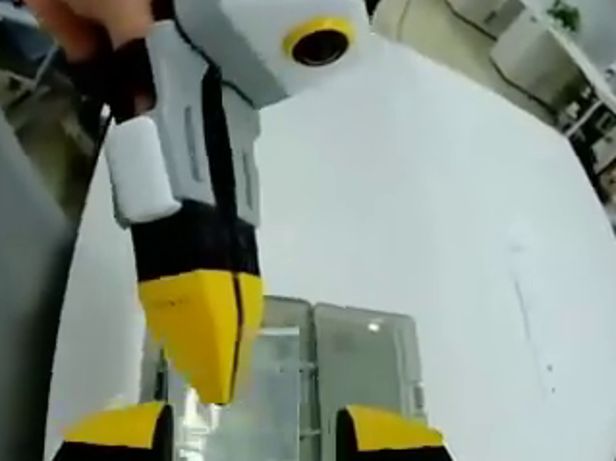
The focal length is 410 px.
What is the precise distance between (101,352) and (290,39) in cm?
26.2

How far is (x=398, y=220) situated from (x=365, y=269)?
96 mm

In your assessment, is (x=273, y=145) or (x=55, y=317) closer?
(x=55, y=317)

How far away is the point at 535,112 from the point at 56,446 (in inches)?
164.20

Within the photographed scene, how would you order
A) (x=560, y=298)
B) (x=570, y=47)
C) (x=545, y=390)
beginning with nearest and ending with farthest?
(x=545, y=390) < (x=560, y=298) < (x=570, y=47)

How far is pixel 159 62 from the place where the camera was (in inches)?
4.60

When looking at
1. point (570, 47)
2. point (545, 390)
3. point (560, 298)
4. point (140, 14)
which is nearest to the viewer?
point (140, 14)

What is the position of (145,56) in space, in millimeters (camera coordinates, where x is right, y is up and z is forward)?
(-52, 58, 118)

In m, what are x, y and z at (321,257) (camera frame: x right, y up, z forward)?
(0.014, -0.027, 0.416)

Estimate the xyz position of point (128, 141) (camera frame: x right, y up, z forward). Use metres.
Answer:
(-0.055, 0.028, 0.115)

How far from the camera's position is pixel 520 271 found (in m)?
0.57

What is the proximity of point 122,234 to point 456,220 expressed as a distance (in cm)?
43.5

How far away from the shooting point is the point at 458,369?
41.8cm

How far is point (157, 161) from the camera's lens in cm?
11.6

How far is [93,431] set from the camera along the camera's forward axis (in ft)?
0.25

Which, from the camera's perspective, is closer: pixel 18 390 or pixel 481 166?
pixel 18 390

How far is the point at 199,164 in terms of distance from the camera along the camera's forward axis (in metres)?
0.13

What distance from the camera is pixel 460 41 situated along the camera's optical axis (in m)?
3.47

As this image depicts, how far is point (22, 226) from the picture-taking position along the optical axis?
0.24m

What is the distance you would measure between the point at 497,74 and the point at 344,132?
3659 mm

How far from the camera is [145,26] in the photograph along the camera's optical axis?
0.399 feet

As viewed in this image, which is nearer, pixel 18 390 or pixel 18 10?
pixel 18 390

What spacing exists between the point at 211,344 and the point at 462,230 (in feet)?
1.62
